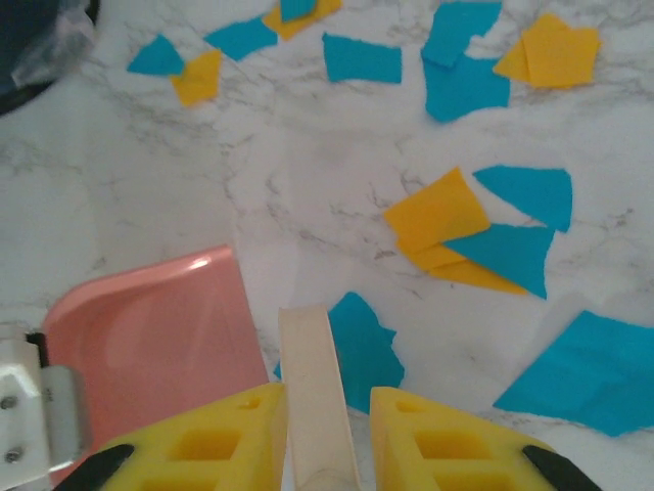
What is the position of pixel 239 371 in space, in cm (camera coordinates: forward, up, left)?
(27.0, -8.3, 5.9)

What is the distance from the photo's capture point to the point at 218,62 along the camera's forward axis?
1.176 ft

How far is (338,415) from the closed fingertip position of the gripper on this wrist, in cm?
0.5

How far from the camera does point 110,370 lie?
28.1cm

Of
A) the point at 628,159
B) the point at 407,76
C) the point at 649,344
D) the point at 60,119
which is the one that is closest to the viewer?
the point at 649,344

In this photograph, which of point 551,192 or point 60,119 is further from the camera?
point 60,119

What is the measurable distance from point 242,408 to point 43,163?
0.389m

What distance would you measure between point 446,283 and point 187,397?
19.0 centimetres

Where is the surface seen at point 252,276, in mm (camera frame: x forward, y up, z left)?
(289, -20, 53)

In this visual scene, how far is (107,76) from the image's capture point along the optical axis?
1.249 ft

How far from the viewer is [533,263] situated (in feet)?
0.833

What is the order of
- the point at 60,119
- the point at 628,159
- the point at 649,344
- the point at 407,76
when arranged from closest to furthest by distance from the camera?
the point at 649,344 → the point at 628,159 → the point at 407,76 → the point at 60,119

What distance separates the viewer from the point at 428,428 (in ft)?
0.229

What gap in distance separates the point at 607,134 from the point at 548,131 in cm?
3.7

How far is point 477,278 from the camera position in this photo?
0.258 meters

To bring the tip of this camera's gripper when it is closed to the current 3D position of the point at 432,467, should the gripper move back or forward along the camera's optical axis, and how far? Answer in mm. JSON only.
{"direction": "back", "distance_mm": 36}

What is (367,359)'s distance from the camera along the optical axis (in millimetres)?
257

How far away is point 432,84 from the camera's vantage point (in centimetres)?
30.9

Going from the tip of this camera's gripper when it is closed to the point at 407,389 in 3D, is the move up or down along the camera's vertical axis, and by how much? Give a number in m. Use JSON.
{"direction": "down", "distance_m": 0.050}

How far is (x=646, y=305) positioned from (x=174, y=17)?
17.75 inches

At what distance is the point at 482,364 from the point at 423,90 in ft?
0.670

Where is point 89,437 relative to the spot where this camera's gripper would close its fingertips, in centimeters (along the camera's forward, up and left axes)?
(8.4, -4.8, 10.6)

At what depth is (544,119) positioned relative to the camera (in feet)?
0.929

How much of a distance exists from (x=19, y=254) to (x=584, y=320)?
1.398 ft

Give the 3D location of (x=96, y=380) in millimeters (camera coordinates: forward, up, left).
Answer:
(279, -92, 161)

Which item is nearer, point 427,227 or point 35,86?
point 427,227

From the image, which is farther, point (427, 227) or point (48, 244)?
point (48, 244)
